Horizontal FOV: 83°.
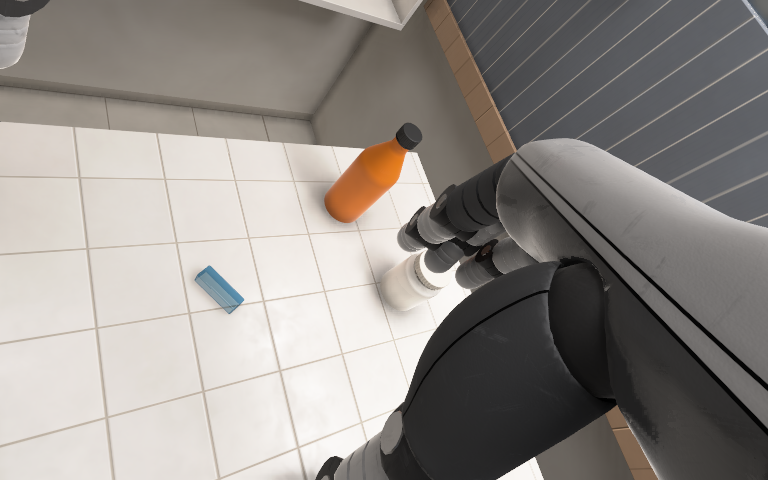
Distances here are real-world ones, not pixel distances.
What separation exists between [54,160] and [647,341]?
2.203 feet

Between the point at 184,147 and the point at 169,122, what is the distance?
120.5 cm

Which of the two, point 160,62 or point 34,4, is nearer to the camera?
point 34,4

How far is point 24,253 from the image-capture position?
0.49 meters

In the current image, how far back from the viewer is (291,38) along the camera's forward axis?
1604 millimetres

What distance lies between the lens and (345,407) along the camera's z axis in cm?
61.7

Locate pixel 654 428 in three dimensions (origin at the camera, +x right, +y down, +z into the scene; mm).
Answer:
(48, 34, 77)

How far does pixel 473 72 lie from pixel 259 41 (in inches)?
33.57

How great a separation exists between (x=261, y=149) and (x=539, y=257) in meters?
0.66

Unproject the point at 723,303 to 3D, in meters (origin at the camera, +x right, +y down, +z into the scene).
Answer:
(0.057, 0.011, 0.073)

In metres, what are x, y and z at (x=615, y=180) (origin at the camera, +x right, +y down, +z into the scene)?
(0.059, -0.015, 0.111)

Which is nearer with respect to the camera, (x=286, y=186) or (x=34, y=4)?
(x=34, y=4)

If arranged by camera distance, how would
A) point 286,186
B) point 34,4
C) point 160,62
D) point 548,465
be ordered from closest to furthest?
point 34,4
point 286,186
point 548,465
point 160,62

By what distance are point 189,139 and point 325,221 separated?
24.5 cm

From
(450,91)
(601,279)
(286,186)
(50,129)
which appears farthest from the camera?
(450,91)

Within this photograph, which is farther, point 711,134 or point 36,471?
point 711,134

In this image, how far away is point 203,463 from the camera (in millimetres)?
496

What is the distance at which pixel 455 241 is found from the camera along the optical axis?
0.897ft

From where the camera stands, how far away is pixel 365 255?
754 millimetres

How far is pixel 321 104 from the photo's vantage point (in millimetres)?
2000

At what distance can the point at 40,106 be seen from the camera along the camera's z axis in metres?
1.45

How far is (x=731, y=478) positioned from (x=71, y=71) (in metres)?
1.86

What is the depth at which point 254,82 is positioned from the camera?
5.749 feet
